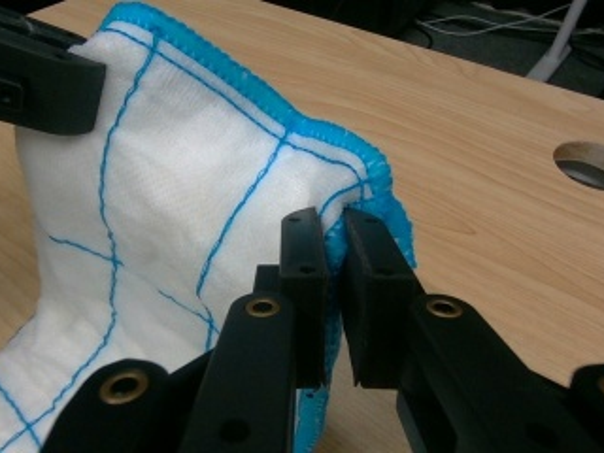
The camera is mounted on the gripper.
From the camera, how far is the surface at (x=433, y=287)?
Depth: 0.210 metres.
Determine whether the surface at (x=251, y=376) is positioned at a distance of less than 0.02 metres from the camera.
No.
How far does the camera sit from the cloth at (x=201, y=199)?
I'd say 0.105 metres.
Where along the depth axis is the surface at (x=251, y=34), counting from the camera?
Roughly 0.402 metres.
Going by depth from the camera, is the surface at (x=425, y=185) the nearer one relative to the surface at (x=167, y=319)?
No.
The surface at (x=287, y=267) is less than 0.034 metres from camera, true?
No.
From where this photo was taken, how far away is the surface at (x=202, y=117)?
It's roughly 0.108 metres from the lens.
